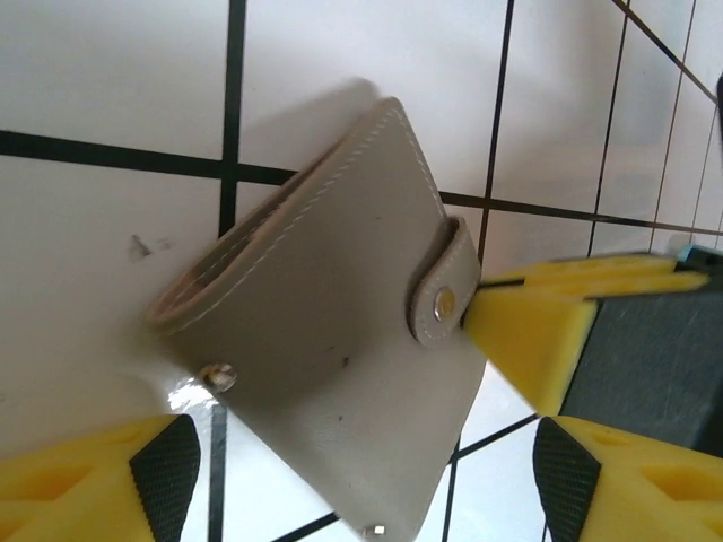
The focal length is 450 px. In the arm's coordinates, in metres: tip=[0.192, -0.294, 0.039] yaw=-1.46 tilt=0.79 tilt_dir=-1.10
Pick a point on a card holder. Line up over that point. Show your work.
Card holder: at (329, 374)
Spot straight below the gripper: (324, 411)
Gap right in the image: about 0.002 m
Gap up in the image: about 0.009 m
Image right, in the arm's axes = (cos(yaw), sin(yaw)) = (cos(-1.46), sin(-1.46)) = (0.111, -0.994)
Image up, in the arm's axes = (-sin(yaw), cos(yaw)) = (0.994, 0.111)
Move = gap right * image right + gap up * image up = 0.002 * (0.111, -0.994) + 0.009 * (0.994, 0.111) = (0.009, -0.001) m
Goal = tip + move = (0.192, -0.294) + (0.009, -0.001) = (0.201, -0.295) m
Length of the move = sqrt(0.009^2 + (-0.001)^2) = 0.009 m
Already lined up (within 0.02 m)? 0.009 < 0.02, so yes
